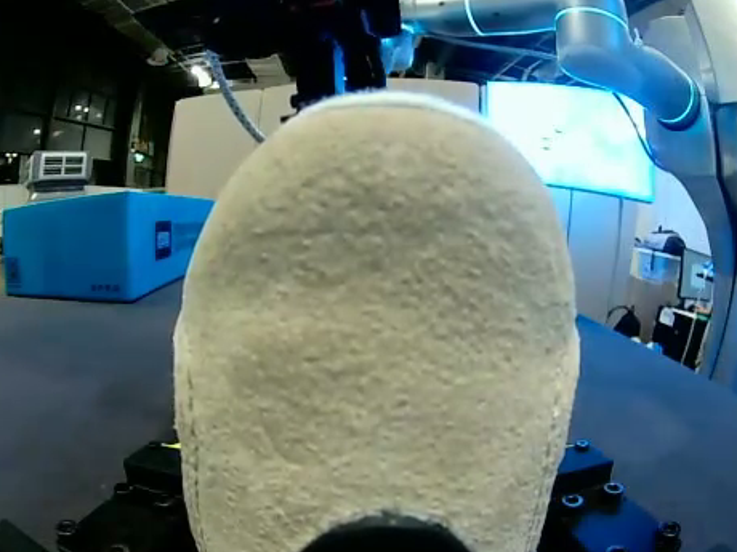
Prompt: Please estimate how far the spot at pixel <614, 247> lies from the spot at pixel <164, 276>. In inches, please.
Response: That's roughly 104.0in.

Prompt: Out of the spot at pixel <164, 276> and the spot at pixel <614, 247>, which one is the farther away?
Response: The spot at pixel <614, 247> is the more distant one.

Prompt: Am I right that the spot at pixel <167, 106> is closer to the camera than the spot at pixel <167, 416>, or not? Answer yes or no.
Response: No.

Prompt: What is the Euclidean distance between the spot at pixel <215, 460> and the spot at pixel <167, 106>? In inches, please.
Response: I get 264.3in.

